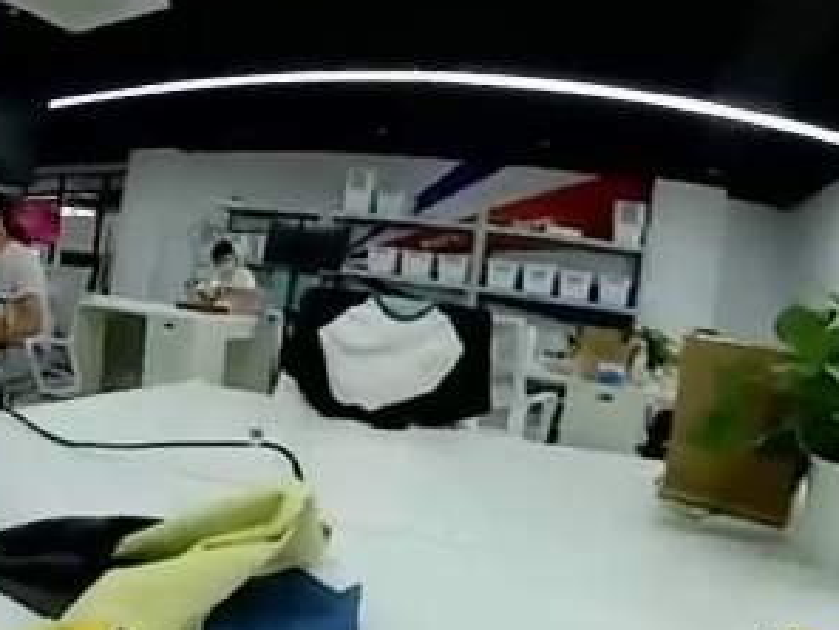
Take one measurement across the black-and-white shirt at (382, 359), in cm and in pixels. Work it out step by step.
Real size ≈ 46.3 cm
Endpoints: (284, 343), (488, 377)
Size in the image = √((488 − 284)² + (377 − 343)²) = 207 px
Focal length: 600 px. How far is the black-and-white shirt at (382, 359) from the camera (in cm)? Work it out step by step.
Distance = focal length × real size ÷ size in the image = 600 × 46.3 ÷ 207 = 134.2 cm
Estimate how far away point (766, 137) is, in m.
4.282
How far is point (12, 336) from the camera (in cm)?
193.3
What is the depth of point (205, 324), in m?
3.528
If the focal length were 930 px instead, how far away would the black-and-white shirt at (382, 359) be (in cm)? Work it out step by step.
Distance = focal length × real size ÷ size in the image = 930 × 46.3 ÷ 207 = 208.0 cm
